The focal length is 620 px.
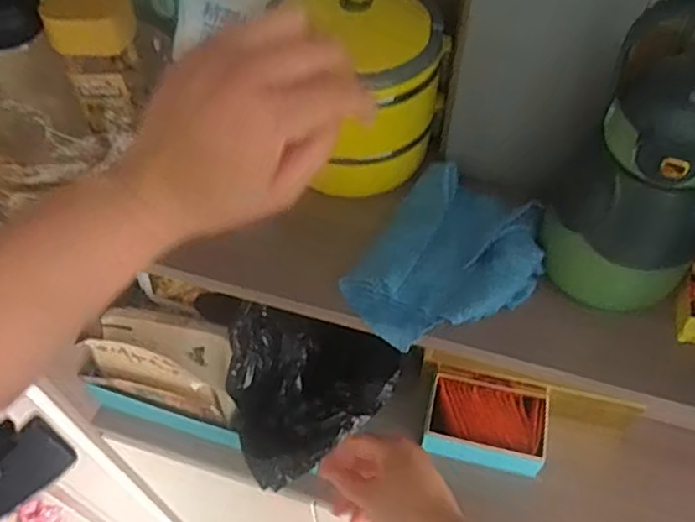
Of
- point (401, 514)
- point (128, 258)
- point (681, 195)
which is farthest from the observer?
point (401, 514)

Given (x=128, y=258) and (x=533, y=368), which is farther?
(x=533, y=368)

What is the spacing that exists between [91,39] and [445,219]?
0.324 m

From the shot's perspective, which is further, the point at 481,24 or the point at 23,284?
the point at 481,24

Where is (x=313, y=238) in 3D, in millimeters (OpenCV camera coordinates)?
(-32, -21, 595)

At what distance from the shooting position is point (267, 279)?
1.977ft

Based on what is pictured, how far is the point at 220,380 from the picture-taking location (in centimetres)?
90.4

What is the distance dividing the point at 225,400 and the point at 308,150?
0.676 metres

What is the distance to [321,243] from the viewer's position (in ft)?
1.952

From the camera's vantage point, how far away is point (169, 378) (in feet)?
2.849

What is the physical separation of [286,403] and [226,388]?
89 millimetres

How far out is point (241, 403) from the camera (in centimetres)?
91.0

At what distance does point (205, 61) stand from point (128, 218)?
84 millimetres

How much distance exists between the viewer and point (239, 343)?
871 mm

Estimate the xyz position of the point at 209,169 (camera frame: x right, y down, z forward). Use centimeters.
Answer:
(-6.5, -4.3, 29.3)

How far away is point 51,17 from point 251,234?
0.239m

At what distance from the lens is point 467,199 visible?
530mm

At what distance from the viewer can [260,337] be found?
35.62 inches

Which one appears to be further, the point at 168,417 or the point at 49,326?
the point at 168,417

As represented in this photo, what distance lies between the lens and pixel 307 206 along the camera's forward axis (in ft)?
1.921

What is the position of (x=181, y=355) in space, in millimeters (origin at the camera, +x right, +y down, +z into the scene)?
(-243, 138, 912)

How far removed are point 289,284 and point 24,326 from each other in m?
0.334

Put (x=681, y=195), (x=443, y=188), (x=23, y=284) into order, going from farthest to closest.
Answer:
(x=443, y=188) → (x=681, y=195) → (x=23, y=284)
